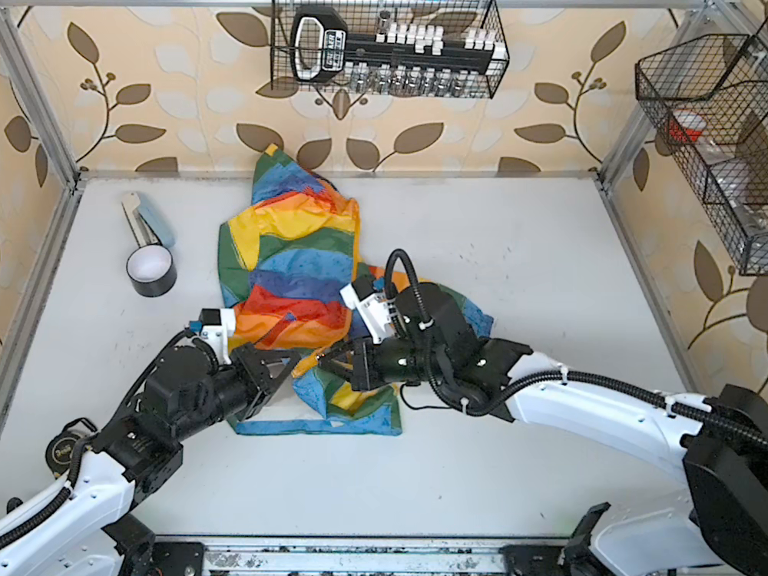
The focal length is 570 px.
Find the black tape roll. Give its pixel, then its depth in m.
(150, 269), 1.077 m
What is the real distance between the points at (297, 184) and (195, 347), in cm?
50.8
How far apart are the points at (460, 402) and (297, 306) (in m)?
0.402
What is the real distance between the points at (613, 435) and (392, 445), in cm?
41.4
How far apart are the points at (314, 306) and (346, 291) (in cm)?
22.1
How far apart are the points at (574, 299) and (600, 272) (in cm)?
9.3
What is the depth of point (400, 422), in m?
0.882
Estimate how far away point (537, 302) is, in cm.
102.3
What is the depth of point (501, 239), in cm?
112.7
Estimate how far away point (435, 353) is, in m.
0.647
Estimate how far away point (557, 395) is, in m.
0.551
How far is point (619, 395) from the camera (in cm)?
51.5
